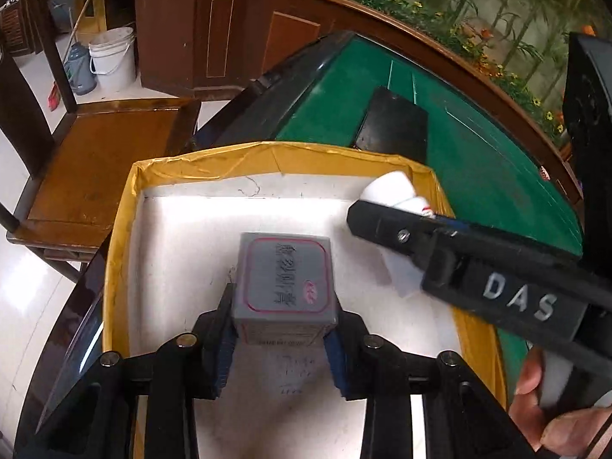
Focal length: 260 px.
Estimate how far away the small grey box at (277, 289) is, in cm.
9.3
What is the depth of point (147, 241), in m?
0.12
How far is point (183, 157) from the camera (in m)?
0.12
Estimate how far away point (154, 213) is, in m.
0.13
